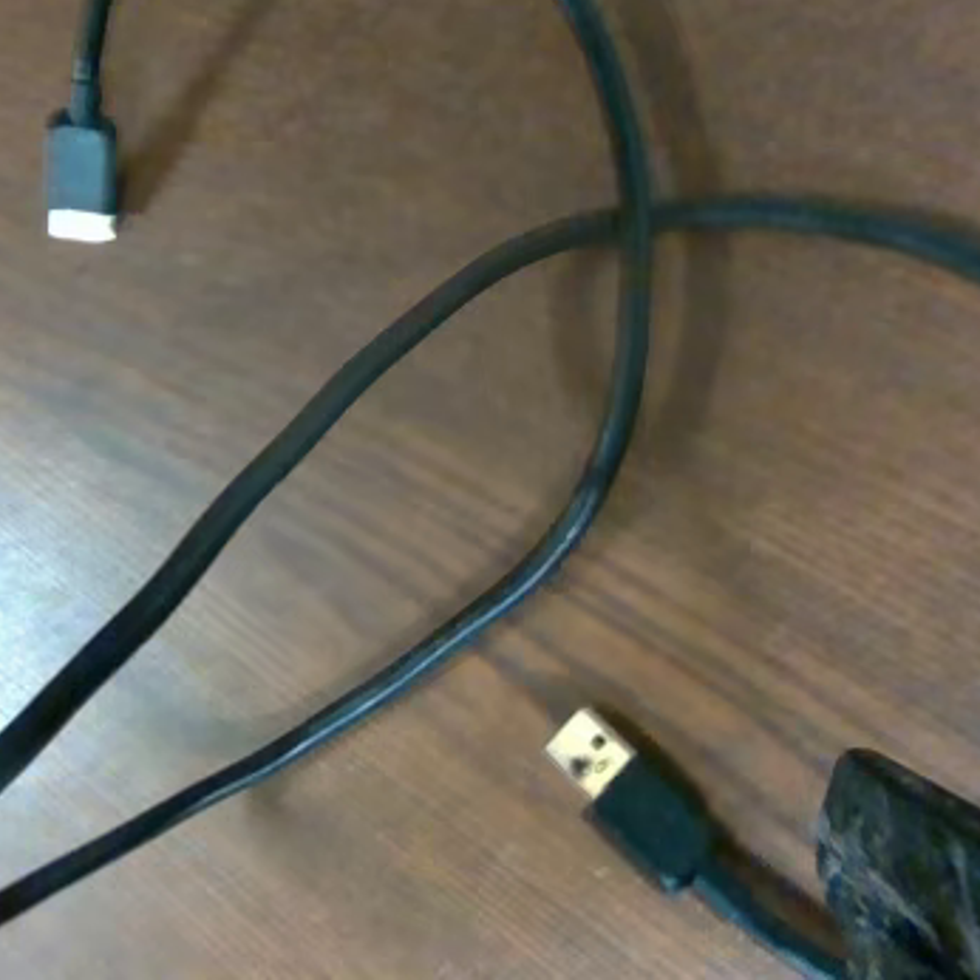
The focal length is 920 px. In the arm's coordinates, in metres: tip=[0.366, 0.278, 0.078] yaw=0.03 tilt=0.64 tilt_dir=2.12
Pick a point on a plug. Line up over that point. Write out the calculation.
Plug: at (83, 140)
Going straight down, the gripper lands at: (534, 700)
Gap right in the picture ≈ -0.098 m
Gap up in the picture ≈ 0.121 m
Picture right, in the arm's axes = (cos(yaw), sin(yaw)) = (cos(0.03), sin(0.03)) = (1.000, 0.030)
Picture up, in the arm's axes = (-sin(yaw), cos(yaw)) = (-0.030, 1.000)
Move = gap right × picture right + gap up × picture up = -0.098 × (1.000, 0.030) + 0.121 × (-0.030, 1.000) = (-0.102, 0.118) m
Target = tip + move = (0.366, 0.278) + (-0.102, 0.118) = (0.264, 0.396) m
Length of the move = √((-0.102)² + 0.118²) = 0.156 m
Lined up already (within 0.02 m)? 0.156 ≥ 0.02, so no
